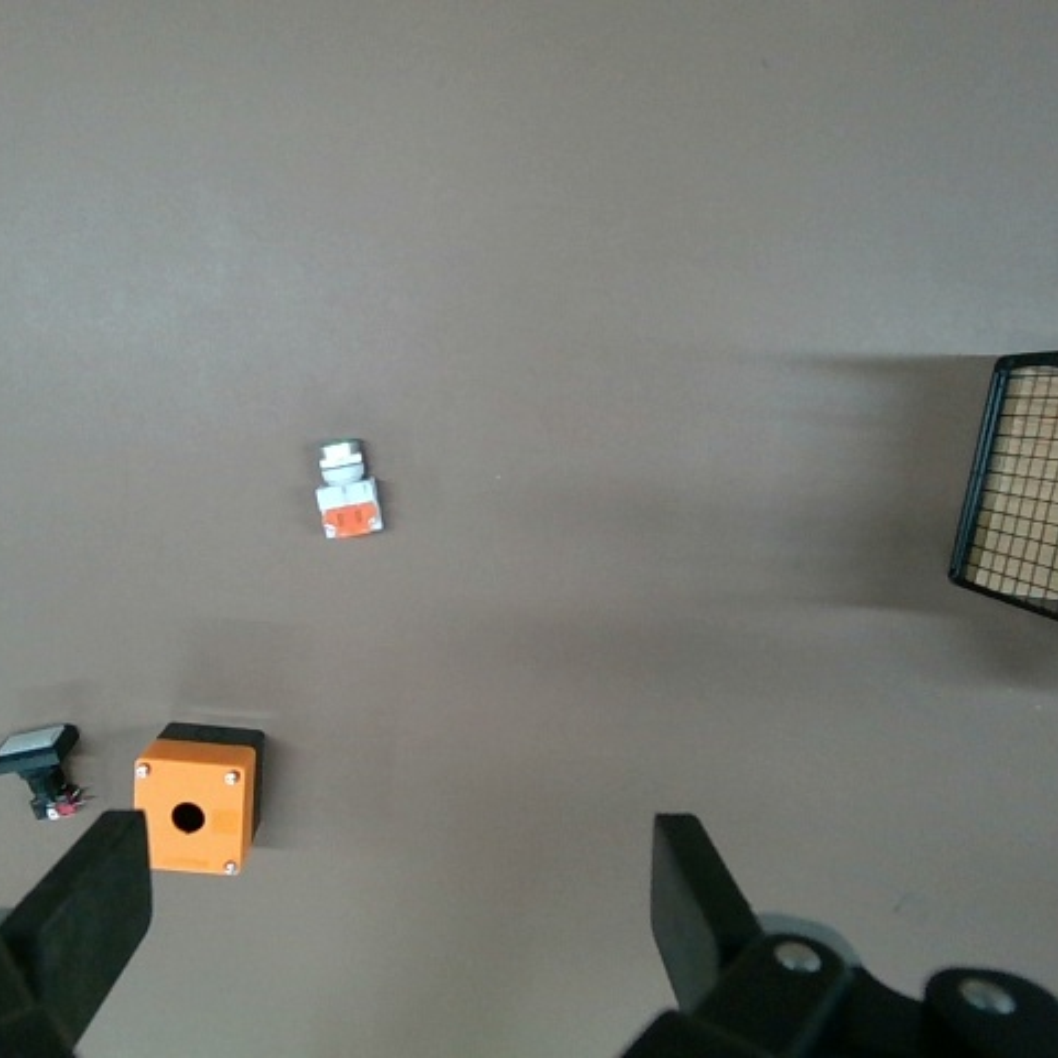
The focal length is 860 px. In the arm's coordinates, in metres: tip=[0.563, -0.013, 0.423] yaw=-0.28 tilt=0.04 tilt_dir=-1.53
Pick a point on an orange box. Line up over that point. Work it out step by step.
Orange box: at (199, 772)
Going straight down, the gripper lands at: (432, 551)
Gap right in the picture ≈ -0.153 m
Gap up in the picture ≈ -0.134 m
Picture right, in the arm's axes = (cos(yaw), sin(yaw)) = (cos(-0.28), sin(-0.28)) = (0.961, -0.276)
Picture up, in the arm's axes = (-sin(yaw), cos(yaw)) = (0.276, 0.961)
Move = gap right · picture right + gap up · picture up = -0.153 · (0.961, -0.276) + (-0.134) · (0.276, 0.961) = (-0.184, -0.087) m
Goal = tip + move = (0.563, -0.013) + (-0.184, -0.087) = (0.379, -0.100) m
Distance to move = √((-0.184)² + (-0.087)²) = 0.204 m
Lined up already (within 0.02 m)? 0.204 ≥ 0.02, so no
